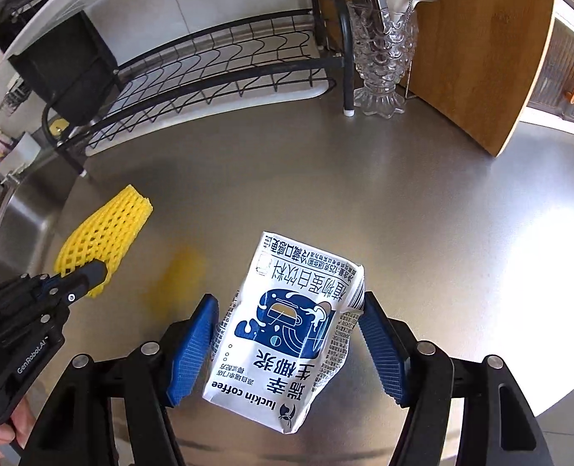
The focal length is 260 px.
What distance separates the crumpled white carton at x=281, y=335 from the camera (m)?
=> Approximately 0.094 metres
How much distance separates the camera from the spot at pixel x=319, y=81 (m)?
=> Approximately 0.253 metres
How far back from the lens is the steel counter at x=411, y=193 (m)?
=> Approximately 0.205 metres
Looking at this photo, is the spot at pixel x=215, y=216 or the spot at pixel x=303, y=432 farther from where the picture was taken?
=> The spot at pixel x=215, y=216
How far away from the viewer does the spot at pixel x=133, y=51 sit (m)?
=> Approximately 0.350 metres
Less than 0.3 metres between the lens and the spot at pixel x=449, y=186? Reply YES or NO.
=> YES
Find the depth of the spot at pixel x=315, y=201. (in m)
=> Approximately 0.215 metres
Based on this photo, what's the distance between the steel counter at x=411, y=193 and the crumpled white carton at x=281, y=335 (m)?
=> Approximately 0.174 metres
